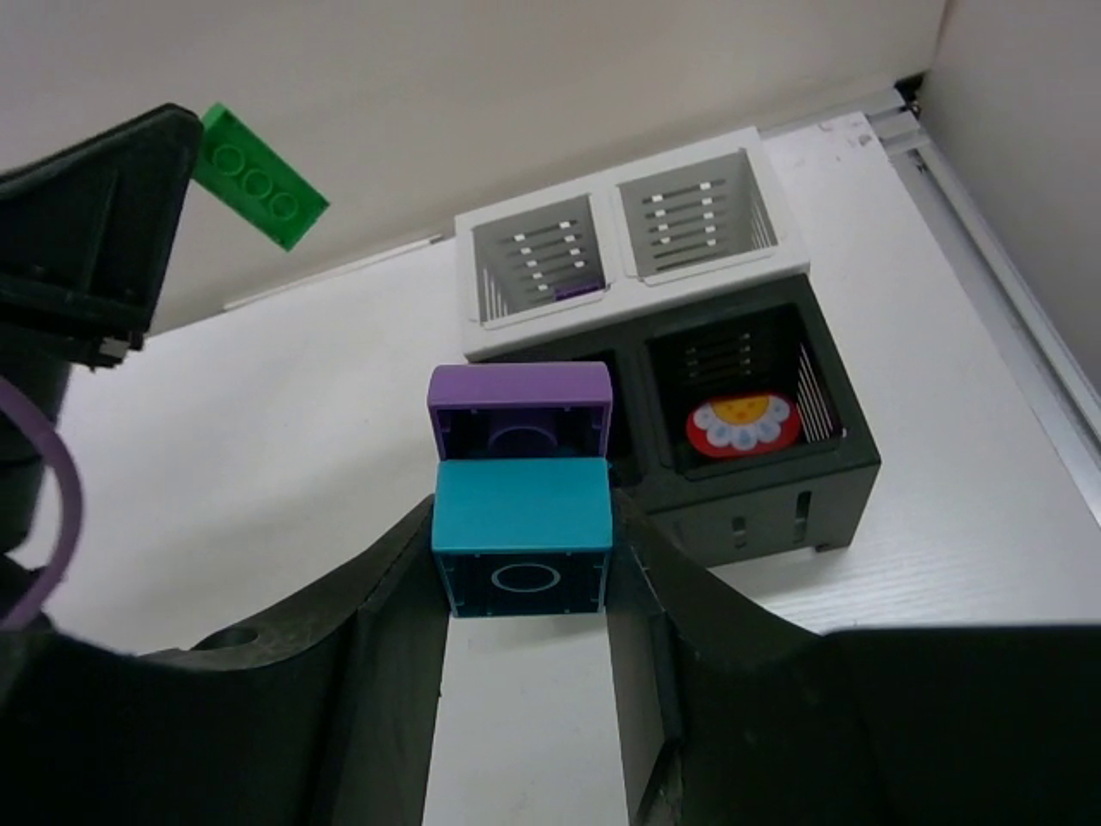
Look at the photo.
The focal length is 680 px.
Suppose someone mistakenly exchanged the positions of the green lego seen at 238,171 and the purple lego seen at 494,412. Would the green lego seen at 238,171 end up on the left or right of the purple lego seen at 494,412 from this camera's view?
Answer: right
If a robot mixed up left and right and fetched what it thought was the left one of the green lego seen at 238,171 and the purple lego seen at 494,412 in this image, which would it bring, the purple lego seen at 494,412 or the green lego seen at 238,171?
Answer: the purple lego
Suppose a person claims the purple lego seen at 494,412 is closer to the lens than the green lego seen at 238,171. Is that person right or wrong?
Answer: right
